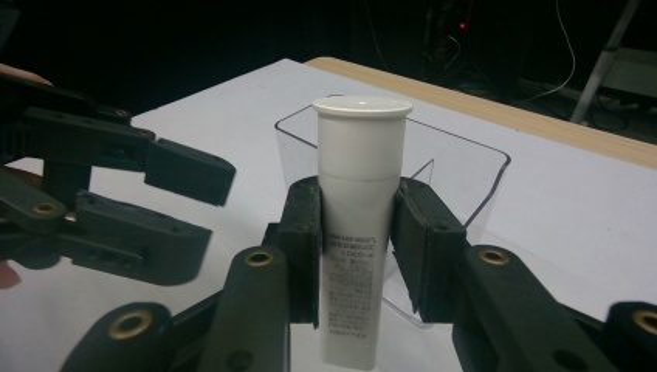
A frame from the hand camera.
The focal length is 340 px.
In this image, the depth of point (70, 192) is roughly 15.4 cm.
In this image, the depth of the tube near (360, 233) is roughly 9.0 cm.
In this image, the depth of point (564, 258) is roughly 24.4 cm.
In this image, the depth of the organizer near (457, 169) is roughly 20.1 cm.
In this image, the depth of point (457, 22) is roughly 166.6 cm.
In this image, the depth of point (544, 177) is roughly 31.5 cm.
